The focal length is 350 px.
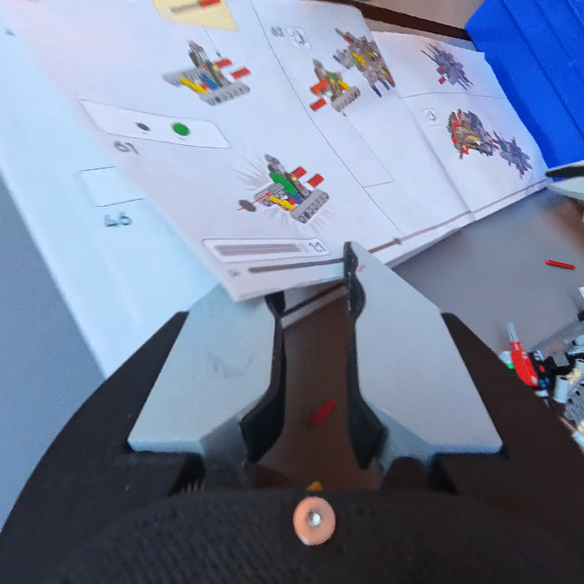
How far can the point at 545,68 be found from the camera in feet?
1.28

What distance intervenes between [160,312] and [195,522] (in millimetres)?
102

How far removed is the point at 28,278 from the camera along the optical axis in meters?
0.13

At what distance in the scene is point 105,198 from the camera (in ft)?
0.48

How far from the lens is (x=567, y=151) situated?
406mm

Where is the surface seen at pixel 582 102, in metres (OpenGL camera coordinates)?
(0.343, 0.224, -0.375)

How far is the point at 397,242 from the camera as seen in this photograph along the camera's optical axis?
0.724 ft

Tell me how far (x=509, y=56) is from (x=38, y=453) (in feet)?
1.92

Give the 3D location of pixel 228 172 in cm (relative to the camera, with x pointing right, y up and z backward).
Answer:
(-3.1, 6.2, -17.8)

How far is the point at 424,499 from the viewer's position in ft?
0.17

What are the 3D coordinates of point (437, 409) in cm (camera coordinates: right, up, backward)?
(2.9, -2.3, -6.9)

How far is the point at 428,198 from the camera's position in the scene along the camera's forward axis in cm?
25.8

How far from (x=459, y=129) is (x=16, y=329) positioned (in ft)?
1.19

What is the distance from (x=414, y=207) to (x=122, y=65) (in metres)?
0.19

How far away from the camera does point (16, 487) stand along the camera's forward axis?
4.46 inches

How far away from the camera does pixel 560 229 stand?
390mm
